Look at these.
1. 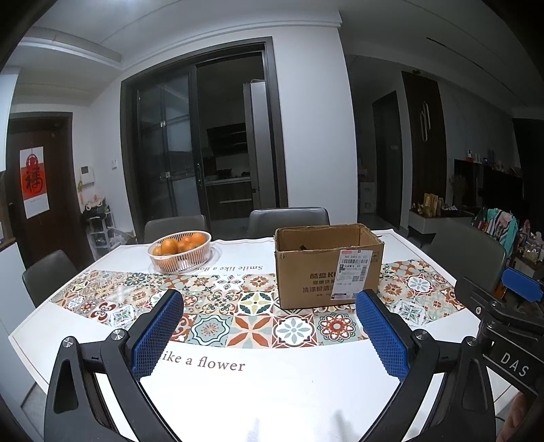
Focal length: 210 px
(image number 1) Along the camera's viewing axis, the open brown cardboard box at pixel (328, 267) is 411 millimeters out.
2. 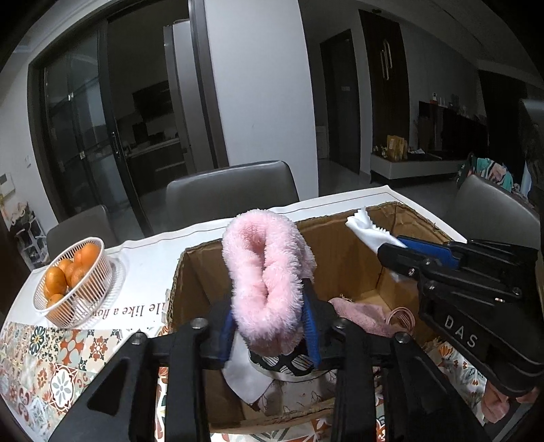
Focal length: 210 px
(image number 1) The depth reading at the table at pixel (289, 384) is 271 millimeters.
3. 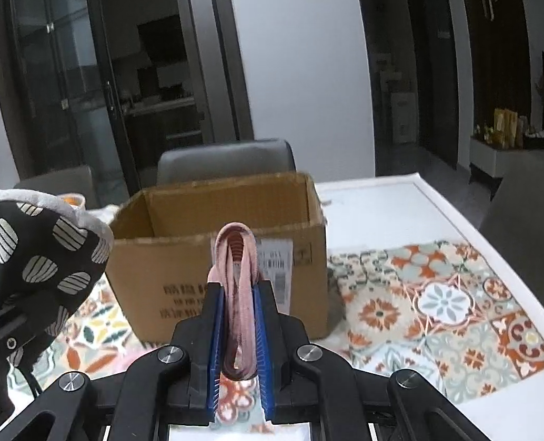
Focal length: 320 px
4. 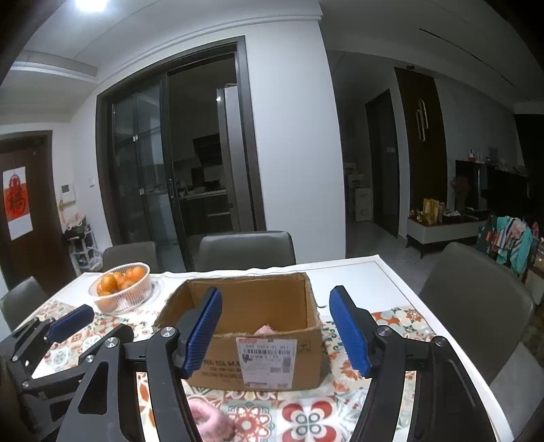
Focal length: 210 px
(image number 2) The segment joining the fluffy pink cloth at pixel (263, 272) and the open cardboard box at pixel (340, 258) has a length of 138 millimeters.
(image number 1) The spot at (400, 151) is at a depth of 2412 millimeters.
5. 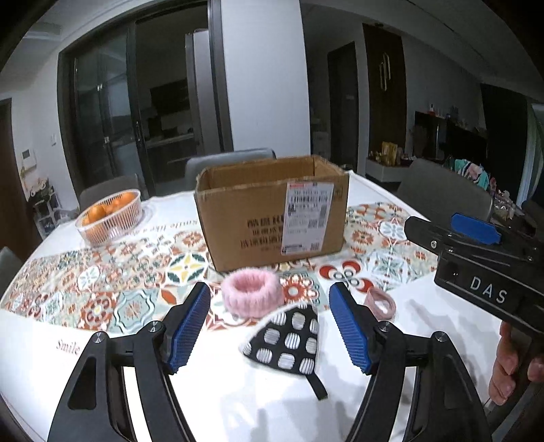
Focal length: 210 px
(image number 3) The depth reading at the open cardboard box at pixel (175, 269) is 301 millimeters.
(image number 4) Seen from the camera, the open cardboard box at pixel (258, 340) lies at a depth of 226 millimeters.
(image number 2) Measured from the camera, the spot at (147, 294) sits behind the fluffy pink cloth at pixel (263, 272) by 224 millimeters.
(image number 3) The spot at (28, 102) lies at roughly 1522 millimeters from the camera.
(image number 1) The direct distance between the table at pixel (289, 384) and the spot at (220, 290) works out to 338 millimeters.
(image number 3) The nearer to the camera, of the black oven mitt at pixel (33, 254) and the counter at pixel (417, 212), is the black oven mitt.
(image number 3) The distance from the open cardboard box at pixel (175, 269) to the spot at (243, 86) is 1298 millimeters.
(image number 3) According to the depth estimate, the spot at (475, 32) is 1784 millimeters from the camera.
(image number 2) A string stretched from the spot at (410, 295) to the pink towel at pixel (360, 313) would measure 73 millimeters.
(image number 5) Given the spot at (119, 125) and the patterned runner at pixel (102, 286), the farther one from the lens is the spot at (119, 125).
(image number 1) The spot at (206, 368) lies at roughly 309 millimeters from the camera.
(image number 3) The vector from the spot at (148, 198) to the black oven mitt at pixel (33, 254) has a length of 311 millimeters.
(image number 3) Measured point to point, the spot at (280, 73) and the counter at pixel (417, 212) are 1055 millimeters apart.
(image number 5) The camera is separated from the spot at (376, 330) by 72 millimeters.
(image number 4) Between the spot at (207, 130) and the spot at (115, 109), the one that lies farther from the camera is the spot at (207, 130).
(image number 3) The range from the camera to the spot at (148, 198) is 422 millimeters.
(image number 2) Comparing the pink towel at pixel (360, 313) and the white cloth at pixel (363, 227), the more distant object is the pink towel.
